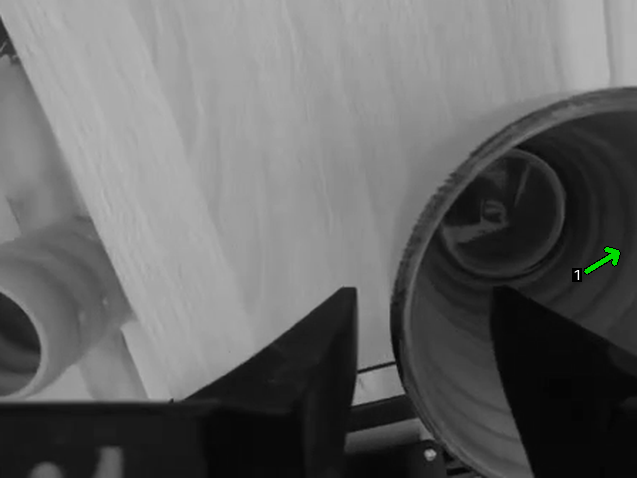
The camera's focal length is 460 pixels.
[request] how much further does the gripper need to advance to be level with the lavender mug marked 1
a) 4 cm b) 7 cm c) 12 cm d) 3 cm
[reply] a
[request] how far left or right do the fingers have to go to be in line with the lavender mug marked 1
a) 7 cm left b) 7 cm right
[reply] b
